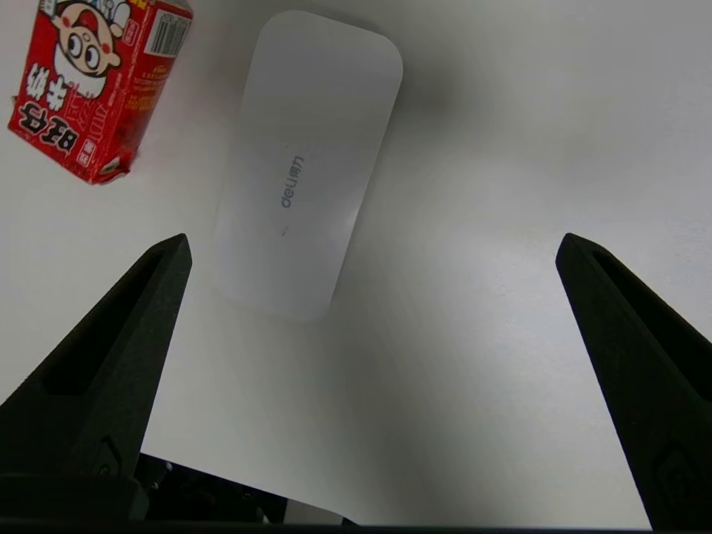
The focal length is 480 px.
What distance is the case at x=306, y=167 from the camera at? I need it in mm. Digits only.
240
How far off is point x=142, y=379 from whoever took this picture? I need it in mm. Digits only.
93
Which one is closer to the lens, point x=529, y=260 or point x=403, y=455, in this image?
point x=529, y=260
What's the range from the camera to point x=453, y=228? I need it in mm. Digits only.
239
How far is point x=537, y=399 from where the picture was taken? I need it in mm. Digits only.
258
